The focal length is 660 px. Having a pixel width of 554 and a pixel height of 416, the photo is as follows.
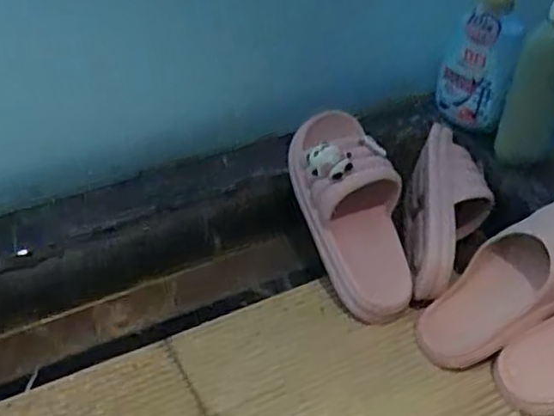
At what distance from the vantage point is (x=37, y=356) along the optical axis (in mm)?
686

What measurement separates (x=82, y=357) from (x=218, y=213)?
0.217 m

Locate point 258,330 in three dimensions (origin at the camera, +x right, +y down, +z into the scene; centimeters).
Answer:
(-2.0, 13.1, 70.6)

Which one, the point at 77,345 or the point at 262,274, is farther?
the point at 262,274

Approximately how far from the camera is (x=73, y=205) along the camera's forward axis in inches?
27.76

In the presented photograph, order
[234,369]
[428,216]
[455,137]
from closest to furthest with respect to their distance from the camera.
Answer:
1. [234,369]
2. [428,216]
3. [455,137]

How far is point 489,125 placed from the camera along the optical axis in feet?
2.726

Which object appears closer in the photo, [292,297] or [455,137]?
[292,297]

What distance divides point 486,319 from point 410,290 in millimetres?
85

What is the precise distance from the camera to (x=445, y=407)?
654mm

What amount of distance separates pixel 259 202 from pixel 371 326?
0.622ft

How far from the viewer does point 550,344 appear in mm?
656

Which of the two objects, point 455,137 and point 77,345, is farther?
point 455,137

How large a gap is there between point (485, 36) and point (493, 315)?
1.066ft

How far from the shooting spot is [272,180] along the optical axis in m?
0.769

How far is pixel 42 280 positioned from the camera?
694 millimetres

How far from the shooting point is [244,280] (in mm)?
787

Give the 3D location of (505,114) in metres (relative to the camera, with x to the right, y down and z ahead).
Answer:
(0.273, -0.111, 0.800)

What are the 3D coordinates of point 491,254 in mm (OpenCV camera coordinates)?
(230, 50, 718)

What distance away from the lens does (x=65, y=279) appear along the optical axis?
0.706m

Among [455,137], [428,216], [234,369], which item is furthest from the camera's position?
[455,137]

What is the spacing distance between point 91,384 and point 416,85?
507mm

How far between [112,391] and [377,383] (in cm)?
26.4
